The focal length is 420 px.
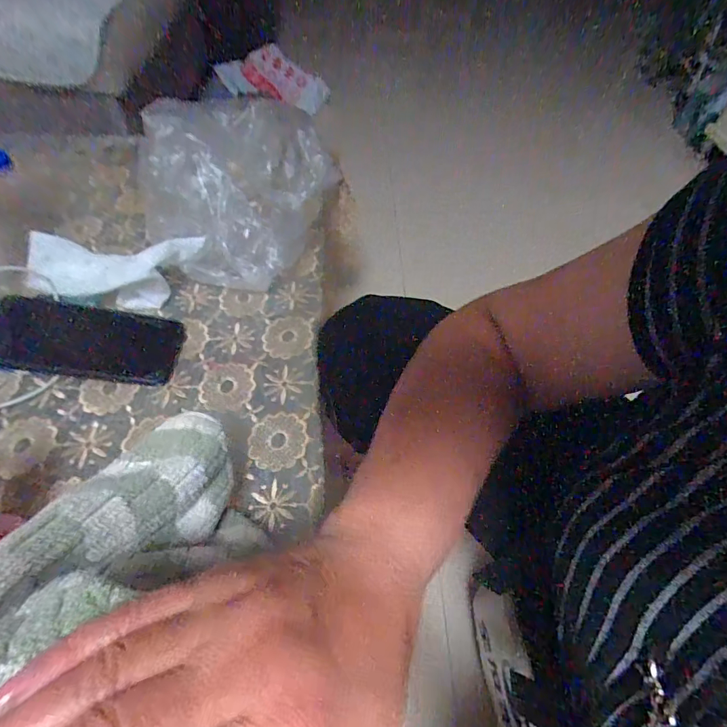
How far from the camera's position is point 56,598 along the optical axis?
6.37 inches

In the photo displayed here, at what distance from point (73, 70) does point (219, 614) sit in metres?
1.456

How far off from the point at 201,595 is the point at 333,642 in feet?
0.161

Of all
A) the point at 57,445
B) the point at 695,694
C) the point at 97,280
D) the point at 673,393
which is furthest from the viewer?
the point at 97,280

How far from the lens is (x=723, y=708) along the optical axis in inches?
6.71

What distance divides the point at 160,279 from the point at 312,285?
15.9cm

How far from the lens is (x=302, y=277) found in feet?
1.609

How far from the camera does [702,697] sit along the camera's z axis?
0.177 meters

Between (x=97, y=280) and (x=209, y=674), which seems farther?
(x=97, y=280)

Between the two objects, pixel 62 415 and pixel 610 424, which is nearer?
pixel 610 424

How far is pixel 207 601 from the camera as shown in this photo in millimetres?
146

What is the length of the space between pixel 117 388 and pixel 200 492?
18.7cm

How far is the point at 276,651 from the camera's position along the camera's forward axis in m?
0.133

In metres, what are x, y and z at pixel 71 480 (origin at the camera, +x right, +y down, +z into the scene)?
(-0.239, 0.096, 0.347)

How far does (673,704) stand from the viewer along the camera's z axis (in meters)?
0.184

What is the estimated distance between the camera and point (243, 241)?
460 millimetres

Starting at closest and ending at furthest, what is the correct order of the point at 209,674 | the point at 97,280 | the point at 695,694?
the point at 209,674 → the point at 695,694 → the point at 97,280

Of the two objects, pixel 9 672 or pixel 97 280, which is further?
pixel 97 280

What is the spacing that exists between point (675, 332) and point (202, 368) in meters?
0.375

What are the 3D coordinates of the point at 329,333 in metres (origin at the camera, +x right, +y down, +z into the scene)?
(-0.035, -0.031, 0.435)

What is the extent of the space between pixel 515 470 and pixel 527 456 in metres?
0.012

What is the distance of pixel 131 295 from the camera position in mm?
444

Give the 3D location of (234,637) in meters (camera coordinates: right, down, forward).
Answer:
(-0.041, 0.086, 0.134)
